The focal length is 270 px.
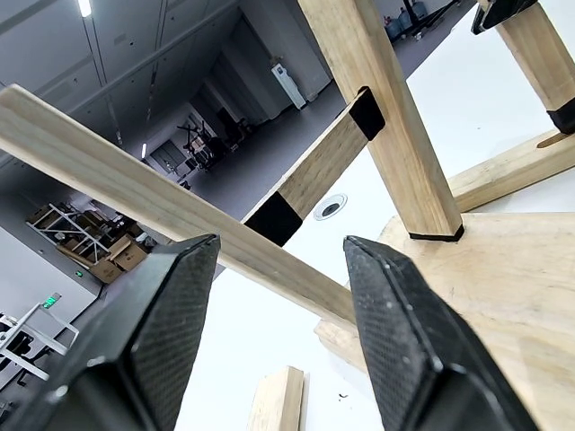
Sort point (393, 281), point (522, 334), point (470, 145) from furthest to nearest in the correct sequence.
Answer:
point (470, 145)
point (522, 334)
point (393, 281)

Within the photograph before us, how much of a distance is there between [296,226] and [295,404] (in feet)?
0.463

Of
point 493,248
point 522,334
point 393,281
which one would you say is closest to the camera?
point 393,281

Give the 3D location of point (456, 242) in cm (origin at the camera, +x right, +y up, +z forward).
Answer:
(12.3, -1.0, 19.9)

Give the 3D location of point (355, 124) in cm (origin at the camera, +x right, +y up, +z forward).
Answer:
(4.2, 6.5, 16.8)

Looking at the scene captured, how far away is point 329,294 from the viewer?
0.149m

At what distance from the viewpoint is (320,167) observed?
0.518 feet

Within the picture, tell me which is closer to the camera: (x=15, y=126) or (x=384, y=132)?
(x=15, y=126)

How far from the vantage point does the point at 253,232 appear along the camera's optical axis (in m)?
0.126

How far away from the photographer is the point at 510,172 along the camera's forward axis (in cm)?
22.4

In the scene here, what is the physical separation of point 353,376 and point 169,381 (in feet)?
0.578

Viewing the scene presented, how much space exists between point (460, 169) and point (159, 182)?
310 mm

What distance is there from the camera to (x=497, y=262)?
0.170 meters

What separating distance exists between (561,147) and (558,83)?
48mm

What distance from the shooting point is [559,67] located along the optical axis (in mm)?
188

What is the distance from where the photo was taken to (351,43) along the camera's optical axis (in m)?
0.162

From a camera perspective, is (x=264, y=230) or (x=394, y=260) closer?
(x=394, y=260)

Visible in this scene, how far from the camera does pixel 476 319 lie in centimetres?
15.3

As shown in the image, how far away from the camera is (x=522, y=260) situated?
0.161m

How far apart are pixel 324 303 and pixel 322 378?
0.106m

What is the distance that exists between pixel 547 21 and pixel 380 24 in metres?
0.126

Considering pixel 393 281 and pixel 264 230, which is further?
pixel 264 230

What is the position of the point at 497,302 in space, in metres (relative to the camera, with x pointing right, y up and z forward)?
(0.118, -0.041, 0.153)
